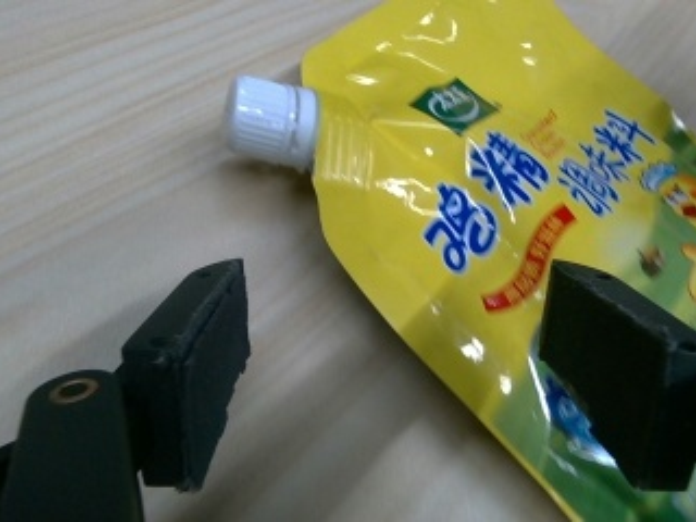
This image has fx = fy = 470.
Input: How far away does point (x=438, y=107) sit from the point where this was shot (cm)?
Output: 14.6 cm
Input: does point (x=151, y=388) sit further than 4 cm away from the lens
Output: yep
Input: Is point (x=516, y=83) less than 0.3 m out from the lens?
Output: yep
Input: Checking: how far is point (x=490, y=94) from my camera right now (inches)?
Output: 6.2 in
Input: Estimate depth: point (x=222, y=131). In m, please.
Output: 0.145 m
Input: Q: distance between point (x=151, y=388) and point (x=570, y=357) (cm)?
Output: 7.3 cm
